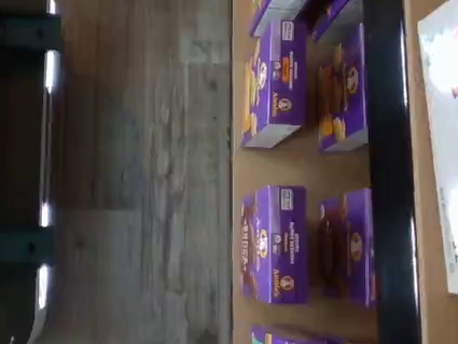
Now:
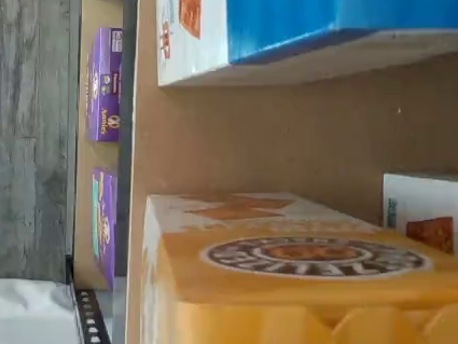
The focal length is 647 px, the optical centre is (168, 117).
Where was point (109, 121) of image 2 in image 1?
[282, 282]
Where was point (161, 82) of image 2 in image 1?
[453, 290]
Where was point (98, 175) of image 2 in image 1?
[262, 336]
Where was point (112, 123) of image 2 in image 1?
[285, 284]
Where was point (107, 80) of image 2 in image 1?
[278, 239]
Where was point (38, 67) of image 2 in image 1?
[188, 219]
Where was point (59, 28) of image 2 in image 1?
[208, 180]
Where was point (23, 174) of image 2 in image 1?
[175, 330]
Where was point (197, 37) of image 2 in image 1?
out of view
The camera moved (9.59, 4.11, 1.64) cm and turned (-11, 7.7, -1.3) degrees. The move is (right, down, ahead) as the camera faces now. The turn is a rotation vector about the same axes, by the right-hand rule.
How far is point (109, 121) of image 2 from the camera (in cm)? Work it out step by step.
Same point in image 1: (282, 282)
Lens distortion: small
With the camera's turn undone = (282, 282) rotated by (11, -7.7, 1.3) degrees = (189, 154)
Disparity in x = 189 - 109 = 80 px
Pixels from centre = 189 - 168 = 21 px
Depth = (focal length * move right - pixels from centre * move ahead) / disparity = (647 * 9.59 - 21 * 1.64) / 80 = (6204.73 - 34.44) / 80 = 6170.29 / 80 = 77.1 cm
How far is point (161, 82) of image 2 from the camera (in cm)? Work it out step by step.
Same point in image 1: (453, 290)
Lens distortion: small
With the camera's turn undone = (453, 290) rotated by (11, -7.7, 1.3) degrees = (345, 162)
Disparity in x = 345 - 161 = 184 px
Pixels from centre = 345 - 168 = 177 px
Depth = (focal length * move right - pixels from centre * move ahead) / disparity = (647 * 9.59 - 177 * 1.64) / 184 = (6204.73 - 290.28) / 184 = 5914.45 / 184 = 32.1 cm
